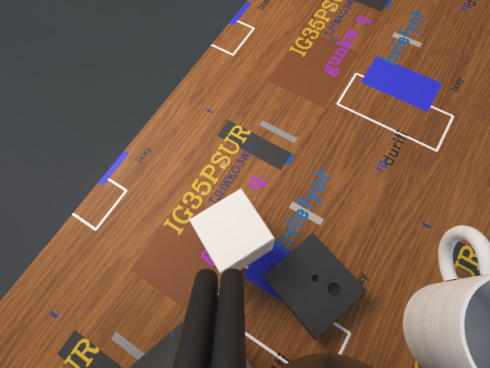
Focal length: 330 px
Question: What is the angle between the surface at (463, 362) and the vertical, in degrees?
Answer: 0

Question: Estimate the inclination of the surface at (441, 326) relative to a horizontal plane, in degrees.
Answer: 90

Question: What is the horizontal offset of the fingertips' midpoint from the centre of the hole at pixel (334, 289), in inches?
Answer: 3

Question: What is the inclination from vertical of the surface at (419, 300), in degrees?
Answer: 1

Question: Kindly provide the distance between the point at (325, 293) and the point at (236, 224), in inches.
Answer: 4

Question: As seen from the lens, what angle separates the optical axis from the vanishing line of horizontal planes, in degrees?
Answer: 69

